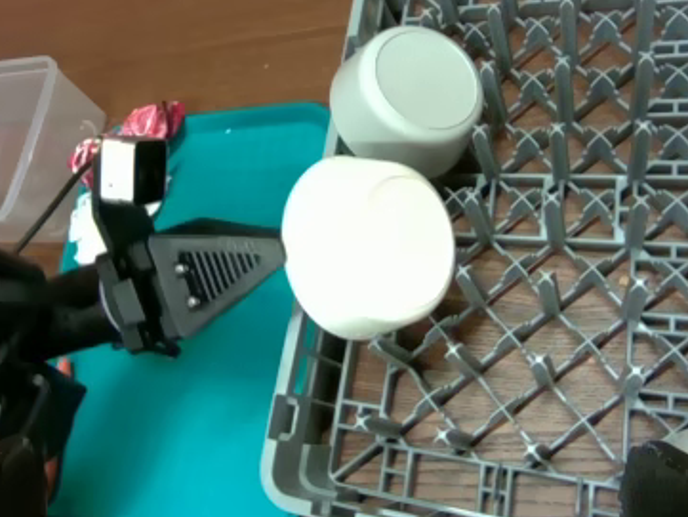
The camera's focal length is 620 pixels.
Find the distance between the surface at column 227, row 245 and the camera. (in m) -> 0.387
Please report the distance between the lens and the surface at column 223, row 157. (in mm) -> 618
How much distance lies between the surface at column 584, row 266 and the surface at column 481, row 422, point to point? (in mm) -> 135
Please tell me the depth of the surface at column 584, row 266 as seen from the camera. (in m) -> 0.452
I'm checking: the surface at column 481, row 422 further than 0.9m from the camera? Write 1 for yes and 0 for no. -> 0
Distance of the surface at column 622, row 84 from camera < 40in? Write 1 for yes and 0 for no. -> 1
